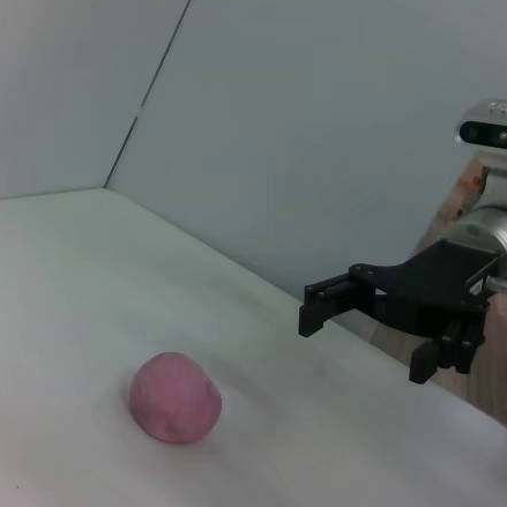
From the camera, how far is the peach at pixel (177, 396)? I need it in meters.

0.455

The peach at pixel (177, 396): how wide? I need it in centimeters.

5.5

